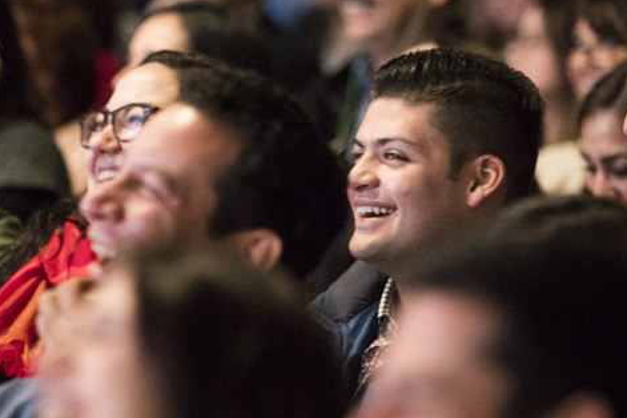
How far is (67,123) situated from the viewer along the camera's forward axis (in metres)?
8.96

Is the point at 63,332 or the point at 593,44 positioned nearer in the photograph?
the point at 63,332

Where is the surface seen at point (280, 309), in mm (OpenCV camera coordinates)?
(-35, 105, 3169)

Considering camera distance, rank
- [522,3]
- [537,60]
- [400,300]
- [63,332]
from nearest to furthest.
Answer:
[63,332], [400,300], [537,60], [522,3]

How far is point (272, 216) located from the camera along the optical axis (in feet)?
14.0

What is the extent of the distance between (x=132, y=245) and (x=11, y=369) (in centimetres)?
207

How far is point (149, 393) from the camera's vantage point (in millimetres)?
2994

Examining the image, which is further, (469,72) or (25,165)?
(25,165)

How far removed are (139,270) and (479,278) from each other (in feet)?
1.21

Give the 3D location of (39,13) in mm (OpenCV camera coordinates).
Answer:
(-824, -586, 9051)

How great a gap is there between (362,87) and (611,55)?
1.15 meters

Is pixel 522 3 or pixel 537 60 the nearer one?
pixel 537 60

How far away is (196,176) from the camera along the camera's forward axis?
419 cm

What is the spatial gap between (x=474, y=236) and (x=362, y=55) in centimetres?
583

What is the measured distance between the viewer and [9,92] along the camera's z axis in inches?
306

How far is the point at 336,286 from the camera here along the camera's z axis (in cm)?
576

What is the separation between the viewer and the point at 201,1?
8.43 metres

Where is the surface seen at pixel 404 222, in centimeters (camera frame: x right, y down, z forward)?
(16, 2, 536)

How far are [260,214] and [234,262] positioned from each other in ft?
3.32

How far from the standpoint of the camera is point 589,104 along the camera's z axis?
6.79 meters

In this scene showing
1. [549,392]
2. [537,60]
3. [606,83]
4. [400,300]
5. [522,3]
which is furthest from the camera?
[522,3]

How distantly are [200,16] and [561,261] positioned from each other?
4.87 m

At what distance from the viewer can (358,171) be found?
5.44 meters
